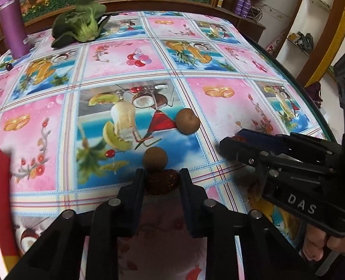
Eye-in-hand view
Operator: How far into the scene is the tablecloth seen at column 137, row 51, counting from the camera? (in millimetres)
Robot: around 235 mm
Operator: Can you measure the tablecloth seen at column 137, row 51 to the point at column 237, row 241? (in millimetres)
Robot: around 299 mm
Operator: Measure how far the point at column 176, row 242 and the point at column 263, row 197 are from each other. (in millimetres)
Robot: around 74 mm
